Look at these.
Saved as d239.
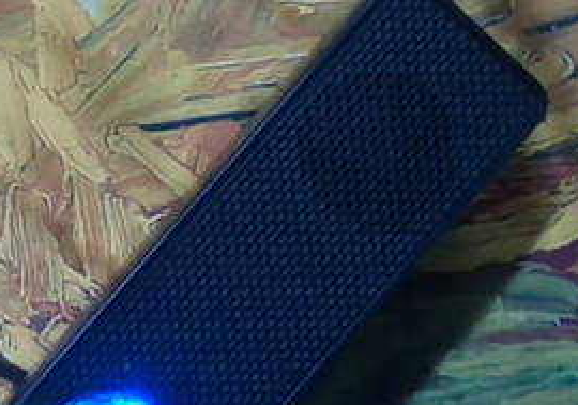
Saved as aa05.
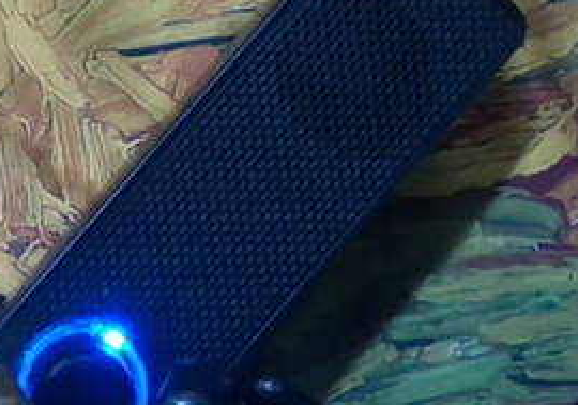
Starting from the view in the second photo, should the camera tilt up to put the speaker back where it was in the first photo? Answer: yes
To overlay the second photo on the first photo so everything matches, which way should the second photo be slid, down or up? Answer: down
